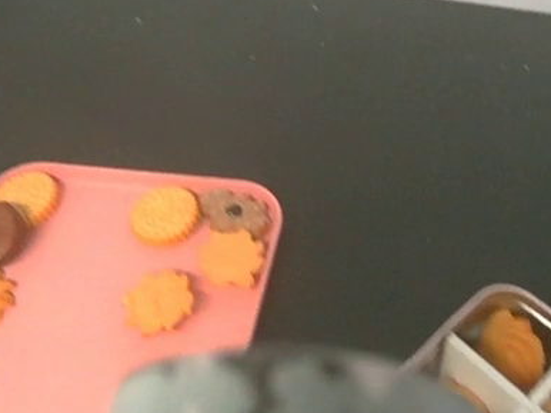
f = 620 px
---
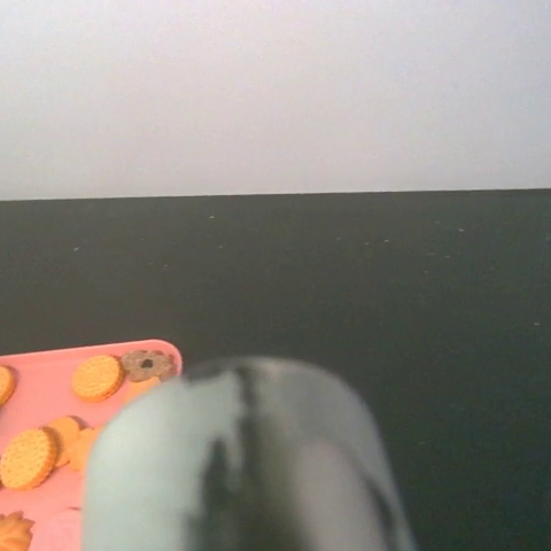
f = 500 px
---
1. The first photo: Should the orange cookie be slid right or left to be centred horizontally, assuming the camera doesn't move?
Right
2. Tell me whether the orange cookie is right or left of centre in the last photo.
Left
